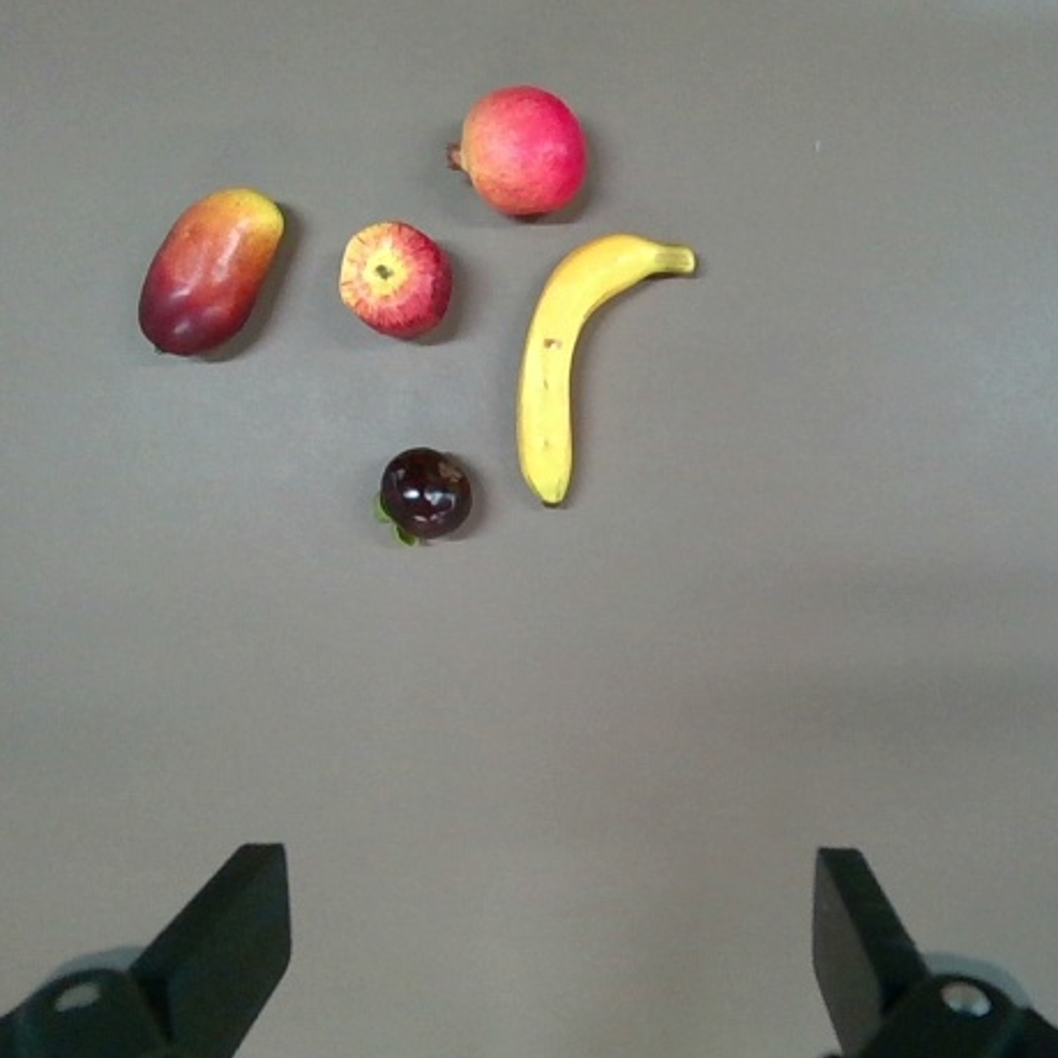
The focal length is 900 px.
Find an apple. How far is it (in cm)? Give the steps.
Position in the image: (397, 268)
Endpoints: (395, 222), (395, 335)
Size in pixels = 335 − 222 = 113 px
True size ≈ 6.9 cm
Distance from the camera = focal length × true size ÷ size in pixels = 900 × 6.9 ÷ 113 = 55.0 cm
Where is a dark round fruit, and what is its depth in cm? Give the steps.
Position in the image: (427, 487)
Endpoints: (381, 494), (471, 494)
Size in pixels = 471 − 381 = 90 px
True size ≈ 5.8 cm
Distance from the camera = focal length × true size ÷ size in pixels = 900 × 5.8 ÷ 90 = 58.0 cm
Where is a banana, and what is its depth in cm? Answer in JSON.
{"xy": [602, 268], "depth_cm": 57.8}
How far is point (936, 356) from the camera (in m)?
0.609
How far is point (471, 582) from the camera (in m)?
0.635
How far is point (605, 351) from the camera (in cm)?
61.7
